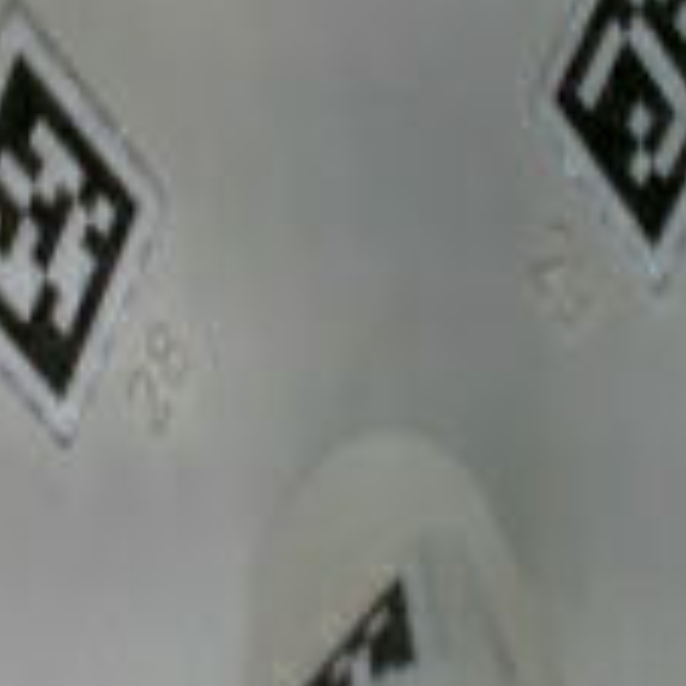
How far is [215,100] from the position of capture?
0.448 feet

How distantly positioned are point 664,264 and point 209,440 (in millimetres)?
68

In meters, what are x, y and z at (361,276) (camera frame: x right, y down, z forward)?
(0.003, -0.005, 0.140)

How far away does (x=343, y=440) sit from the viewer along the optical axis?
0.465 ft

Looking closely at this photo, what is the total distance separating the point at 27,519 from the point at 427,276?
62 mm

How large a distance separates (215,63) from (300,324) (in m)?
0.02

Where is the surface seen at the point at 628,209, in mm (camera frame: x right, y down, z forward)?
(41, -11, 141)

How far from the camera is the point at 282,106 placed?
137 mm

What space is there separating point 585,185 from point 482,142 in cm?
1.6

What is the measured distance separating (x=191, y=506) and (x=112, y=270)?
0.02 metres

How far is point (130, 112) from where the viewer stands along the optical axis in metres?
0.14

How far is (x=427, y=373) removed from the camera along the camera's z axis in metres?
0.14

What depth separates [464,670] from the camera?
0.09 m

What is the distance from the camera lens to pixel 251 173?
0.14 metres

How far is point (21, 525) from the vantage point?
0.460ft

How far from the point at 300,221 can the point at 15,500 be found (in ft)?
0.16

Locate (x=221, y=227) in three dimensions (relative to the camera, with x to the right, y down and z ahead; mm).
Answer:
(-17, -9, 138)

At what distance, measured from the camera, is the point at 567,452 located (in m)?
0.14
